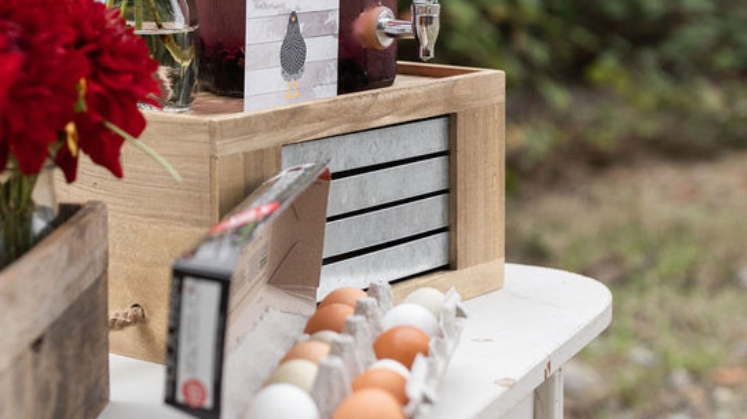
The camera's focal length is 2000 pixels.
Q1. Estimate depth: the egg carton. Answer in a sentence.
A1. From the lens, the egg carton is about 1.19 metres away.

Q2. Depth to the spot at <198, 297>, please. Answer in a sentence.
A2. In camera coordinates, the spot at <198, 297> has a depth of 1.16 metres.

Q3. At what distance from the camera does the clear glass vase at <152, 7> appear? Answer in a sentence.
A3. The clear glass vase at <152, 7> is at a depth of 1.43 metres.

